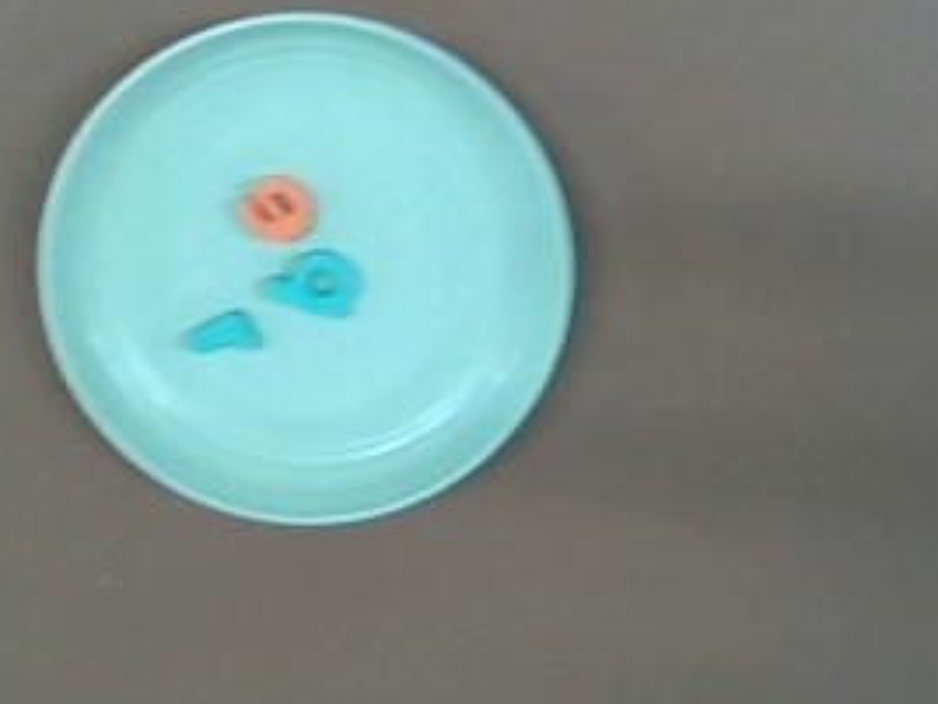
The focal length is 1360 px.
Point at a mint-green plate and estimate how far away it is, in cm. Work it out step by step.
Location: (358, 411)
Endpoints: (40, 267), (572, 267)
Apparent size = 572 - 40 = 532 px
Physical size ~ 20.0 cm
Depth = focal length * physical size / apparent size = 1360 * 20.0 / 532 = 51.1 cm
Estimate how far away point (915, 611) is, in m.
0.58
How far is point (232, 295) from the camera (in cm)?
53.0
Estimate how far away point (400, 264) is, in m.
0.53
